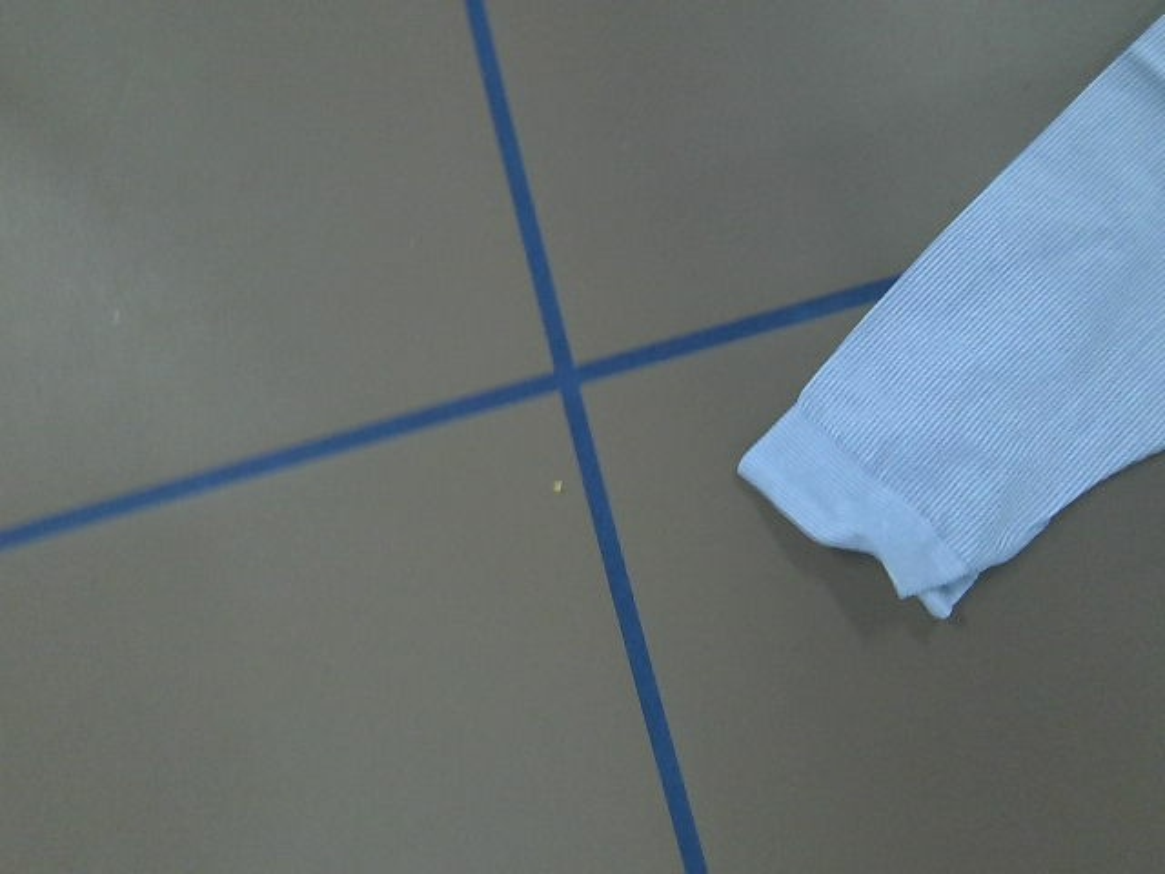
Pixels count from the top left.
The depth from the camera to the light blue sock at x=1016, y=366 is 40.0 cm.
